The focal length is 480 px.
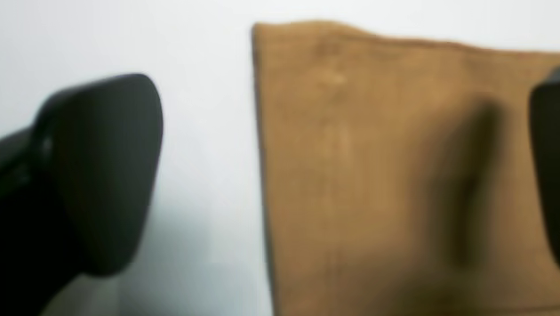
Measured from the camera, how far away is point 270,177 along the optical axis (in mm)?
139

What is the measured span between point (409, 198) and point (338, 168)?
0.025m

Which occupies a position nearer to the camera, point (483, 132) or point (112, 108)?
point (112, 108)

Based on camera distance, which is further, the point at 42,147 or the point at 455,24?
the point at 455,24

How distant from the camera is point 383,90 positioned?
5.27 inches

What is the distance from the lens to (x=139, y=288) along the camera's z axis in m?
0.147

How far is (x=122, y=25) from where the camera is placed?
0.124m

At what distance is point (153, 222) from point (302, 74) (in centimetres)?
5.8

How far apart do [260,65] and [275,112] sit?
0.013 meters

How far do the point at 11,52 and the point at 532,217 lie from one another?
154 millimetres

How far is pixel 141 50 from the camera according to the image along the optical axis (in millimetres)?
126

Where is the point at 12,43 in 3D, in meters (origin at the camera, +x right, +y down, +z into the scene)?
(-0.062, -0.027, 0.123)

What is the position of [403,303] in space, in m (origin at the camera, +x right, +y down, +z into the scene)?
(0.040, 0.047, 0.154)

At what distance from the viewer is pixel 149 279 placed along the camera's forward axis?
0.146 meters

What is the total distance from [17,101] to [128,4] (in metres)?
0.036

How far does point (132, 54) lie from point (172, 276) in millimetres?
63

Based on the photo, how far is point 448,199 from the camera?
146mm

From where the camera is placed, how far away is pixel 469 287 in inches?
6.09

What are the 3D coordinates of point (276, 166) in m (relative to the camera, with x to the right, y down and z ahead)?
(-0.001, 0.002, 0.138)

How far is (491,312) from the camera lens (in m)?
0.158
